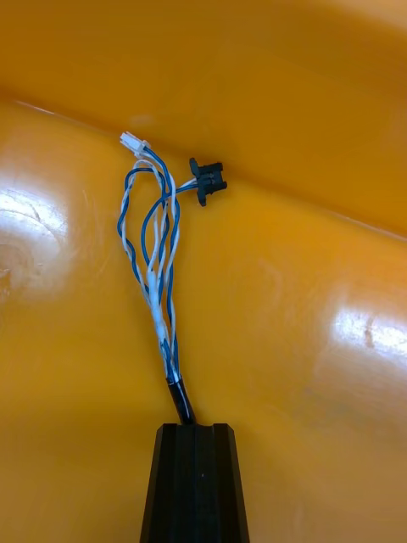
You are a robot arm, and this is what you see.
Operator: Find the distance between the surface at <164, 290> and the surface at <155, 426>. Measure in m. Use a full sentence.
Robot: A string stretched from the surface at <164, 290> to the surface at <155, 426> would measure 0.043m.
Operator: If I drew a straight line from the surface at <391, 166> to the surface at <316, 241>, how long would it be, in m? Use a full sentence.
Robot: As the crow flies, the surface at <391, 166> to the surface at <316, 241> is 0.034m.
Operator: Is it more than 0.22m from the camera to the surface at <155, 426>?
Robot: Nope.
